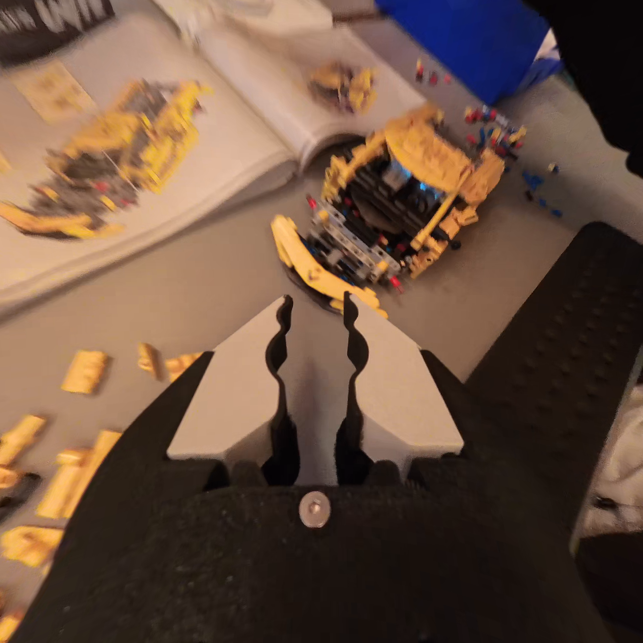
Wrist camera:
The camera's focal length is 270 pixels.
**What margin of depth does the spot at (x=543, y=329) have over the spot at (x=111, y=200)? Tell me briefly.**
I'd say 4.2 cm.

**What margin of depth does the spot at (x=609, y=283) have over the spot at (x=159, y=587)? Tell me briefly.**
I'd say 24.5 cm.

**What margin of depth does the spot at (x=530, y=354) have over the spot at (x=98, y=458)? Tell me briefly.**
I'd say 8.6 cm.

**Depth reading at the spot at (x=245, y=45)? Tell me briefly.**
It's about 26.8 cm away.

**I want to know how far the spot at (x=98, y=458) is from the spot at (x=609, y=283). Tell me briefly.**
46.2 cm

